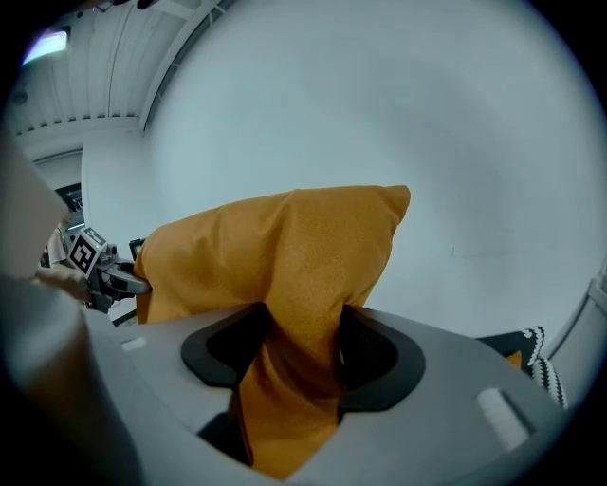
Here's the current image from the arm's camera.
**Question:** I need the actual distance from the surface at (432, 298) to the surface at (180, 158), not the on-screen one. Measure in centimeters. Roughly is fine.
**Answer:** ~151 centimeters

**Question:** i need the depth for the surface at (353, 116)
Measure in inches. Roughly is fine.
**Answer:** It's about 11 inches away.

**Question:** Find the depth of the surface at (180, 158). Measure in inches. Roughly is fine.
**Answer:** 30 inches.

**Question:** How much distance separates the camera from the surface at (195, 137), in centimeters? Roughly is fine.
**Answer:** I'd estimate 61 centimeters.

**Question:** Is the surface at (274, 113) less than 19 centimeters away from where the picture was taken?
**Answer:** no

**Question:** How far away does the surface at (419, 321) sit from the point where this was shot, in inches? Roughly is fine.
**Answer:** The depth is 13 inches.

